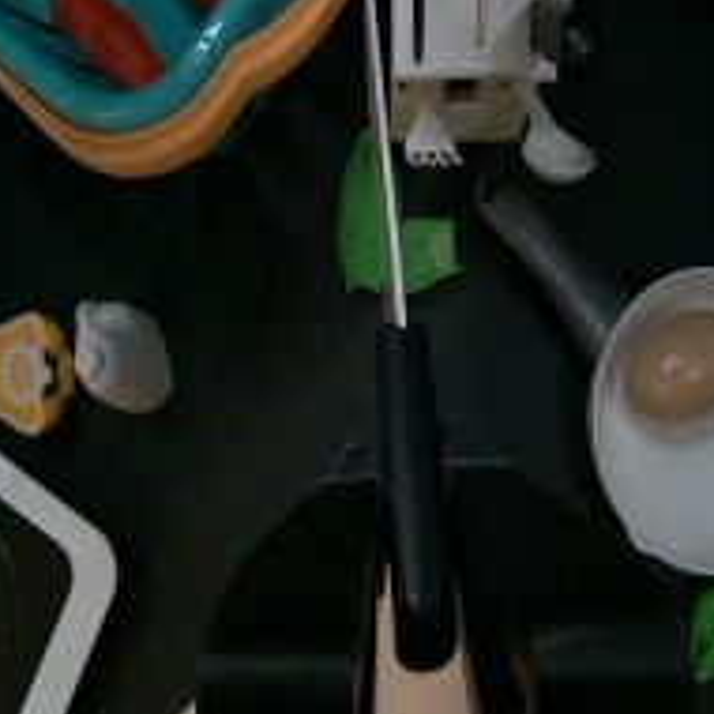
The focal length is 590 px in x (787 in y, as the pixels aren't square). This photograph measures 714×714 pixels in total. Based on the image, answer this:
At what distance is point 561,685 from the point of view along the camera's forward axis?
2.74 inches

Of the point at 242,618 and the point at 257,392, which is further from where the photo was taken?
the point at 257,392

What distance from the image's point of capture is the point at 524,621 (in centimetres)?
7.4

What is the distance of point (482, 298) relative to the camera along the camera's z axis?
0.320 meters

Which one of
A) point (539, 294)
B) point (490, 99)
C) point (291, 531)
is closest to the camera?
point (291, 531)

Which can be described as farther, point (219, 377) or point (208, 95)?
point (219, 377)

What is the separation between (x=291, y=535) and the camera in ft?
0.312

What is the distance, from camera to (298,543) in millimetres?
93

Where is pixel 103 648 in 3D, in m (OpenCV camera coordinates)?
(-0.136, 0.117, 0.314)

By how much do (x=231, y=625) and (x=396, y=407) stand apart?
1.90 inches

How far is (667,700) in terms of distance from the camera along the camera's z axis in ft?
0.227

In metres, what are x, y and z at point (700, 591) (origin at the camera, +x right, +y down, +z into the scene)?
(0.178, 0.091, 0.295)

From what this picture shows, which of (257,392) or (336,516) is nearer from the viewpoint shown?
(336,516)

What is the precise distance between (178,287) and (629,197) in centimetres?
25.0

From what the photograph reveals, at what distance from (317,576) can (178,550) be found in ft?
0.840

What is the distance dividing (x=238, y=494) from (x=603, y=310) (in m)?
0.202

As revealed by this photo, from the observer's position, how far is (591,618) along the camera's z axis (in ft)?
0.236

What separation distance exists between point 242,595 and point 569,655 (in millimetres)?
43

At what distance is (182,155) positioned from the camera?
21.7 cm

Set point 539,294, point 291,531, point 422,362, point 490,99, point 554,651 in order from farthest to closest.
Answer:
point 539,294 → point 490,99 → point 422,362 → point 291,531 → point 554,651

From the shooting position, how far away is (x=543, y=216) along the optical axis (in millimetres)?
295

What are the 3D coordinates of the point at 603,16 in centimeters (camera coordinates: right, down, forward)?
(13.8, -14.2, 33.1)

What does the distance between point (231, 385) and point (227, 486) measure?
0.041 metres
